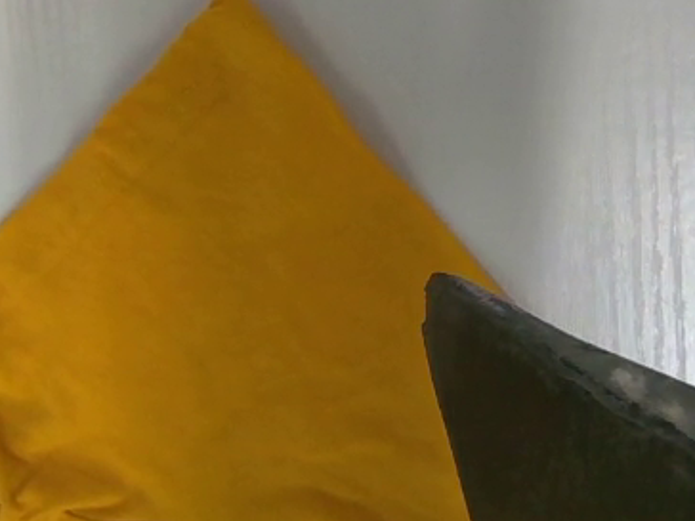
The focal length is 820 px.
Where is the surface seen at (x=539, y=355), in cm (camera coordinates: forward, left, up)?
(11.0, -2.3, -1.2)

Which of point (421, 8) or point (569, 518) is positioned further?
point (421, 8)

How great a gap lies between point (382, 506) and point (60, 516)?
111 mm

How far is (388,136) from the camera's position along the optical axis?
22.3cm

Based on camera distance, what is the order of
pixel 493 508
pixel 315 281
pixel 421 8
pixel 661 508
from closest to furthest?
pixel 661 508 < pixel 493 508 < pixel 421 8 < pixel 315 281

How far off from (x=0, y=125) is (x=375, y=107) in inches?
4.68

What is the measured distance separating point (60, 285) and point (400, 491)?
120 millimetres

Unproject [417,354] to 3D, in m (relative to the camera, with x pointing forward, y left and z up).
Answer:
(0.236, -0.018, -0.025)

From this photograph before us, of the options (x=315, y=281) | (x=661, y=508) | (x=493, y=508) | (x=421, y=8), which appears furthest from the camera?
(x=315, y=281)

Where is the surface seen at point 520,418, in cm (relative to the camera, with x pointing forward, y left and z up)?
(11.5, -2.2, -2.0)

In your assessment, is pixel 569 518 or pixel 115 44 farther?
pixel 115 44

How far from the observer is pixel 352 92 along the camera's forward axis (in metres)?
0.22

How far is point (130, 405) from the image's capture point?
25.8 centimetres

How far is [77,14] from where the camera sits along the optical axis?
0.23 metres

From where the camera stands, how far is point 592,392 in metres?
0.10

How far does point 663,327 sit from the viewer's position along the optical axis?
222 millimetres

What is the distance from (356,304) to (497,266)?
0.128 feet

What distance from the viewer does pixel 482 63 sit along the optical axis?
8.43 inches

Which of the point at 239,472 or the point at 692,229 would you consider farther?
the point at 239,472

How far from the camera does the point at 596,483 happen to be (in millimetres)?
96

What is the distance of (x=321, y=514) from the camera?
0.832ft

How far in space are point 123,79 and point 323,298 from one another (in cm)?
8.7

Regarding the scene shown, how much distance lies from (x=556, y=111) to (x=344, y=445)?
0.360 feet
